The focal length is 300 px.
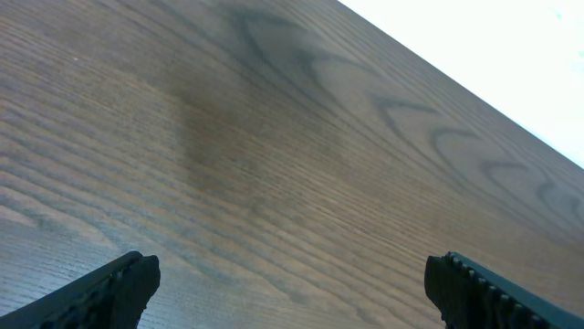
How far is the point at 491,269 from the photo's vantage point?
409 mm

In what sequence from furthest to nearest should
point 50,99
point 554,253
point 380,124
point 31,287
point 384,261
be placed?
point 554,253
point 380,124
point 384,261
point 50,99
point 31,287

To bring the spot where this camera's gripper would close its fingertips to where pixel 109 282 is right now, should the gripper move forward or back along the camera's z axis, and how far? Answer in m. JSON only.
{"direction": "back", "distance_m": 0.017}

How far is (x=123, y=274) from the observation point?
0.276ft

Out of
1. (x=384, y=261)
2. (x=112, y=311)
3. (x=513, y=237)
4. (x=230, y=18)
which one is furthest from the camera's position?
(x=513, y=237)

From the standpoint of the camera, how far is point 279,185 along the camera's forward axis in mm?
305

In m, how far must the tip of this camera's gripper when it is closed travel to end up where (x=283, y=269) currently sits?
0.210

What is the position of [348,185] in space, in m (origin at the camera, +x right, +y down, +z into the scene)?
(0.061, 0.024, 0.337)

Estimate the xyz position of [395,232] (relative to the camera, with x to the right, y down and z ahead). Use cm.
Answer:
(12.1, 8.1, 35.3)

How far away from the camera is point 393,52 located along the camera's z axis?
397 millimetres

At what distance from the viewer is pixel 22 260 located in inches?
8.56

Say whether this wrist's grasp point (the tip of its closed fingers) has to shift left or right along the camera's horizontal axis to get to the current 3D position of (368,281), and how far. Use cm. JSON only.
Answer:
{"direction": "right", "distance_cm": 8.3}

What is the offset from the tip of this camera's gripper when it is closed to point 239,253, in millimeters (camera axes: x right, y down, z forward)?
(-51, 50, 184)

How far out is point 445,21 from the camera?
1.164 ft

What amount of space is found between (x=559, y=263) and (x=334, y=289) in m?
0.417

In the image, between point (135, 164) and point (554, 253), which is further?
point (554, 253)

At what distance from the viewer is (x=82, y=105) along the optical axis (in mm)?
247

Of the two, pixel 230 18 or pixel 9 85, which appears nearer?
pixel 9 85

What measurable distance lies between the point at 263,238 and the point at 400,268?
6.82 inches

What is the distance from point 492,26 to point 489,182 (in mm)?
217

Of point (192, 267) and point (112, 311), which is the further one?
point (192, 267)

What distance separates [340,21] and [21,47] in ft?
1.048

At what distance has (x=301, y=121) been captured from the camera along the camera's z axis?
1.071ft

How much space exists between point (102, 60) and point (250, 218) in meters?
0.194

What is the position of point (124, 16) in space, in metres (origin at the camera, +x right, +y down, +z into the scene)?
(-0.156, -0.136, 0.271)

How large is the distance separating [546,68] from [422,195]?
224mm

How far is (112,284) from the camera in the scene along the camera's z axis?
3.11 inches
